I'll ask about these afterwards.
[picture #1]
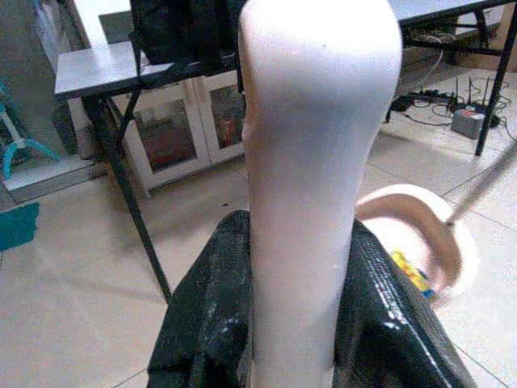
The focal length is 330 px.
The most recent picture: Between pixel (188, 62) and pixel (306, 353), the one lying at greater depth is pixel (188, 62).
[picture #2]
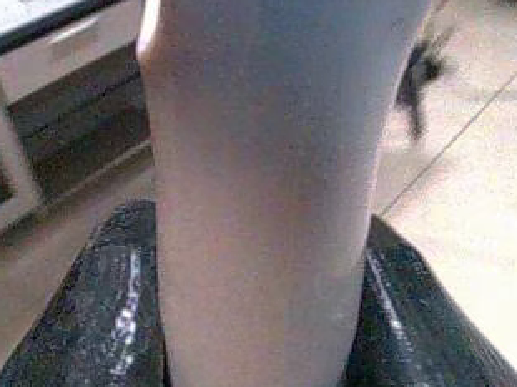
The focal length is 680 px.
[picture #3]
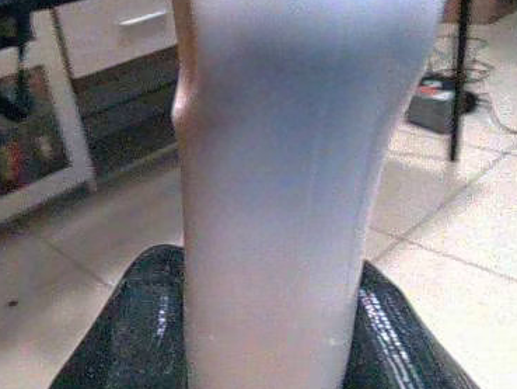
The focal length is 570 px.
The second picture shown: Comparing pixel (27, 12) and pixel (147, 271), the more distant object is pixel (27, 12).
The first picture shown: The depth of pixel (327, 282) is 0.065 metres.
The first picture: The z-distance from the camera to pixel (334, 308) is 0.068 metres.
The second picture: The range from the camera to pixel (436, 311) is 0.066 metres.
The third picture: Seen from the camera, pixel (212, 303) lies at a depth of 0.063 metres.
